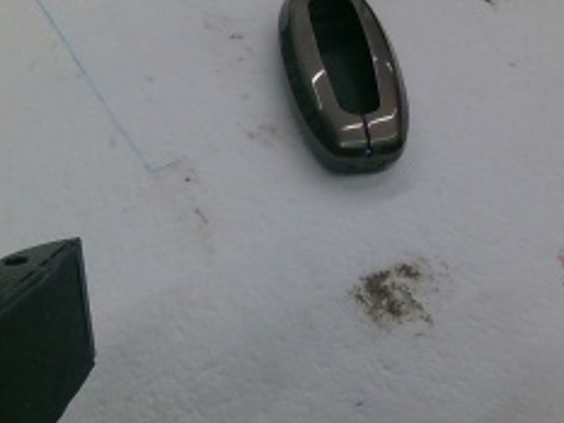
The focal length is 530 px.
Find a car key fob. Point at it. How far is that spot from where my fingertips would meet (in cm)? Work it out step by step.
Where the fingertips would meet: at (333, 267), depth ~ 11.4 cm
Car key fob: at (342, 73), depth ~ 18.3 cm
Ahead = object depth - fingertip depth = 18.3 - 11.4 = 6.9 cm
Right of the fingertips ~ 0.9 cm
Down from the fingertips ~ -6.3 cm
Straight-line distance = sqrt(ahead**2 + right**2 + down**2) = sqrt(6.9**2 + 0.9**2 + (-6.3)**2) = 9.4 cm
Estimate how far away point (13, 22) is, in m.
0.221
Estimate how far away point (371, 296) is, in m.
0.155
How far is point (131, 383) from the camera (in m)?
0.140
